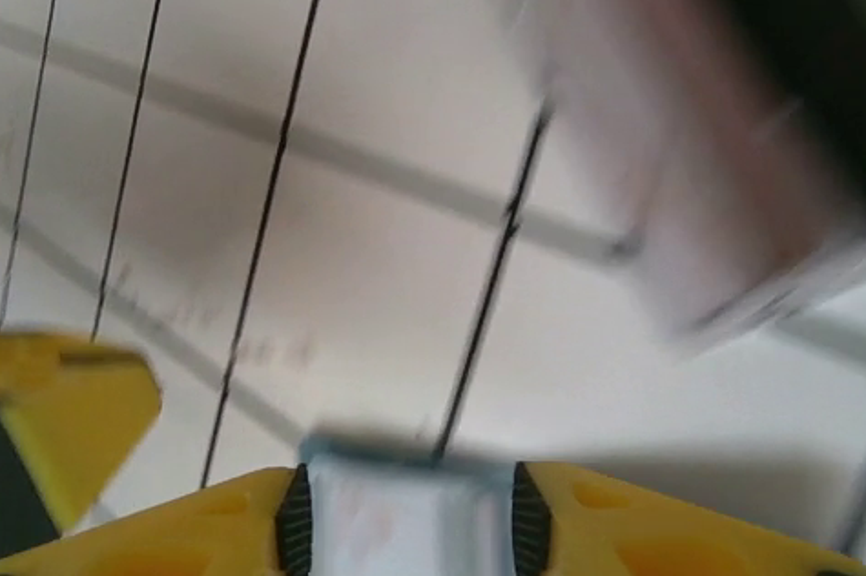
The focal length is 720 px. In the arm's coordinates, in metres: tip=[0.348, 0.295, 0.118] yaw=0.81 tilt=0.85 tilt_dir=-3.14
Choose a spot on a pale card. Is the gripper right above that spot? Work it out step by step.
Pale card: pixel (407, 569)
Spot straight below the gripper: (673, 410)
Offset right in the image ≈ -0.078 m
Offset up in the image ≈ -0.049 m
Image right, in the arm's axes = (cos(yaw), sin(yaw)) = (cos(0.81), sin(0.81)) = (0.689, 0.724)
Image up, in the arm's axes = (-sin(yaw), cos(yaw)) = (-0.724, 0.689)
Move = offset right × image right + offset up × image up = -0.078 × (0.689, 0.724) + (-0.049) × (-0.724, 0.689) = (-0.018, -0.090) m
Goal = tip + move = (0.348, 0.295) + (-0.018, -0.090) = (0.330, 0.205) m
Length of the move = √((-0.018)² + (-0.090)²) = 0.092 m
Lined up (within 0.02 m)? 0.092 ≥ 0.02, so no
